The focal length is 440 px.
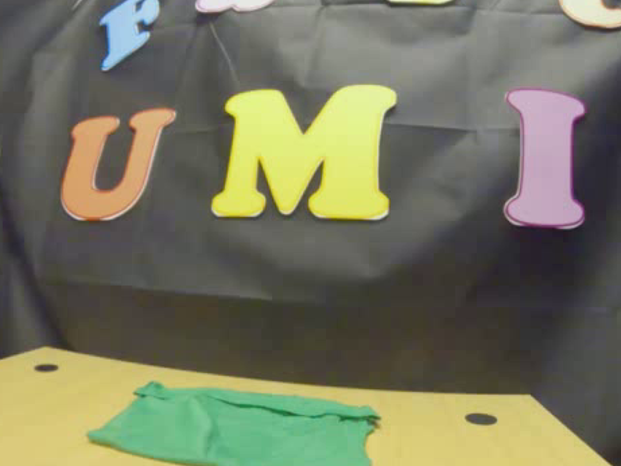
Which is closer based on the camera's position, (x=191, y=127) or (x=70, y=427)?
(x=70, y=427)

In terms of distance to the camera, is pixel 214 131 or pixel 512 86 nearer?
pixel 512 86

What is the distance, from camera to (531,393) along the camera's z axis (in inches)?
27.84

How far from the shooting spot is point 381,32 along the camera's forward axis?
2.945 feet

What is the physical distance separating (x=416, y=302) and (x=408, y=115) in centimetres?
42.0

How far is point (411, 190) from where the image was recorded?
785 millimetres

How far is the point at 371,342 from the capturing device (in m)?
0.778

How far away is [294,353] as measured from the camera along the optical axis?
0.807 m

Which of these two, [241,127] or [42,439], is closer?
[42,439]

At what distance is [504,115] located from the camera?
30.38 inches

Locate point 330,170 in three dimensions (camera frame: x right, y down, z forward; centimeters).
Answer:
(3.6, -13.9, 83.4)

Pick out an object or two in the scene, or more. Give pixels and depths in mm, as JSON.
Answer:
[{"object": "shirt", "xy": [236, 434], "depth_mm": 531}]

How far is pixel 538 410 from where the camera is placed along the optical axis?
618 mm

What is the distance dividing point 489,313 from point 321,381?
362mm

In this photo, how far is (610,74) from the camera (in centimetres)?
71.9

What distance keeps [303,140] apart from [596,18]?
79.3 cm

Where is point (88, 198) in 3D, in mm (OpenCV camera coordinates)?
(-542, -117, 952)

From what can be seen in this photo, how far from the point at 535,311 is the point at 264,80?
2.599 ft
